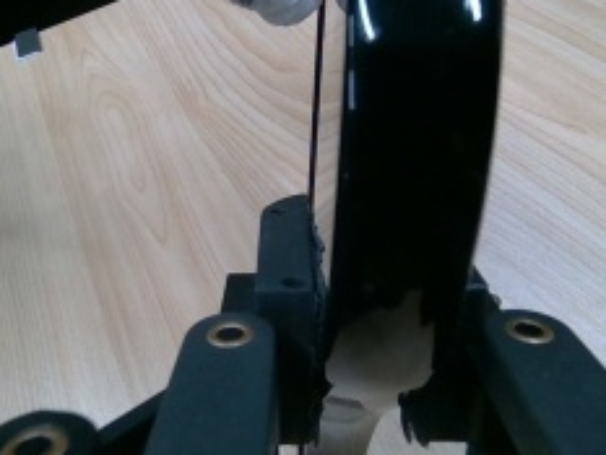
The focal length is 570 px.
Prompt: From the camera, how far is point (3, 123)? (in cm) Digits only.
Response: 41

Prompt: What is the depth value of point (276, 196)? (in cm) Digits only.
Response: 32

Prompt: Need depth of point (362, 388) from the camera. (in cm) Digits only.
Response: 7

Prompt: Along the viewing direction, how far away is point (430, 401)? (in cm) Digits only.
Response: 8

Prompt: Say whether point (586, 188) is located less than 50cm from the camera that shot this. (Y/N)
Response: Y.

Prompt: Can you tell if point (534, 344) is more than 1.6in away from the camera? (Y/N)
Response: Y.

